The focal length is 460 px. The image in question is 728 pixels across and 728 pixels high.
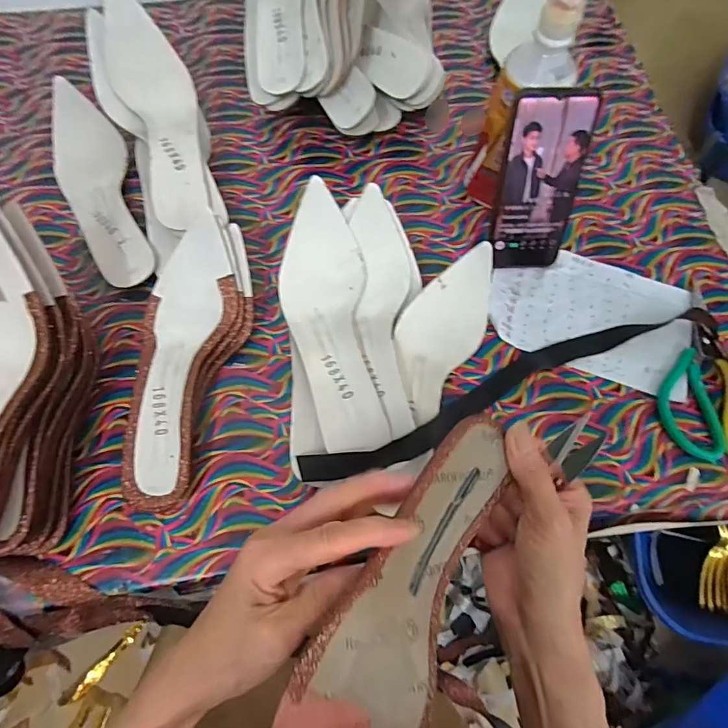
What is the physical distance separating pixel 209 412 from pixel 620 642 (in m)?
1.032

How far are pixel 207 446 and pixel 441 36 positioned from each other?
2.110ft

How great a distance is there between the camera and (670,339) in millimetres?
464

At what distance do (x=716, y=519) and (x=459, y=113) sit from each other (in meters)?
0.551

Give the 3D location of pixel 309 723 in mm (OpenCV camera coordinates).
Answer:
(-26, 171, 217)

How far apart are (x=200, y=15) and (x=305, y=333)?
560 mm

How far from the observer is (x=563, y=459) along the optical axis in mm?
311

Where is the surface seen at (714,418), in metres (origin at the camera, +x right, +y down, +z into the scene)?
(0.330, 0.051, 0.430)

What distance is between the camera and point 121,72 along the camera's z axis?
0.480 meters

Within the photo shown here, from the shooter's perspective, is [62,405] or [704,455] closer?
[62,405]

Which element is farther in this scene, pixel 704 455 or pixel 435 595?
pixel 704 455

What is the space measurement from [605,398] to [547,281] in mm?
134

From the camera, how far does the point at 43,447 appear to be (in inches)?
13.98

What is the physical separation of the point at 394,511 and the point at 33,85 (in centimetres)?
71.1

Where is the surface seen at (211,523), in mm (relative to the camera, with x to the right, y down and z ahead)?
(-128, 134, 383)

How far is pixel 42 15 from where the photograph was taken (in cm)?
64.8

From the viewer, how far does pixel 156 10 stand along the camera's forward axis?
2.117ft

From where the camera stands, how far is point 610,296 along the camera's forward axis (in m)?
0.481

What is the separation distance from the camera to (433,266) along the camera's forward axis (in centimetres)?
49.6

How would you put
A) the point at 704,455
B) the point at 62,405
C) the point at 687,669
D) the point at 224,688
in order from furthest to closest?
1. the point at 687,669
2. the point at 704,455
3. the point at 62,405
4. the point at 224,688

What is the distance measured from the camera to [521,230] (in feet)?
1.514

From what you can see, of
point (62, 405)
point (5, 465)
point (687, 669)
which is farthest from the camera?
point (687, 669)

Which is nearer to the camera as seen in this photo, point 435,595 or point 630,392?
point 435,595
